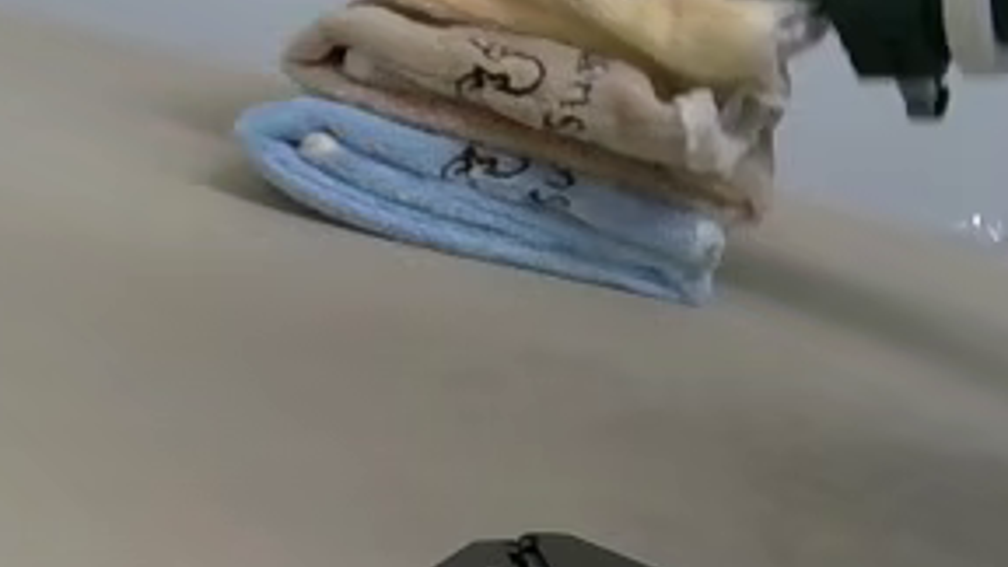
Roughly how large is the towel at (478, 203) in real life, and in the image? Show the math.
Actual size ≈ 15.6 cm
Edges: (234, 132), (711, 272)
Size in pixels = √((711 − 234)² + (272 − 132)²) = 497 px
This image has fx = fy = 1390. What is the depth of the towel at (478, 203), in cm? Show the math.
Depth = focal length × actual size / size in pixels = 1390 × 15.6 / 497 = 43.6 cm
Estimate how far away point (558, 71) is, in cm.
40.1
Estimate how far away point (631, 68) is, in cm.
40.4
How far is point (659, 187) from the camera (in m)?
0.413
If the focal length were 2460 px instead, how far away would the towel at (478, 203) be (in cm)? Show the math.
Depth = focal length × actual size / size in pixels = 2460 × 15.6 / 497 = 77.2 cm
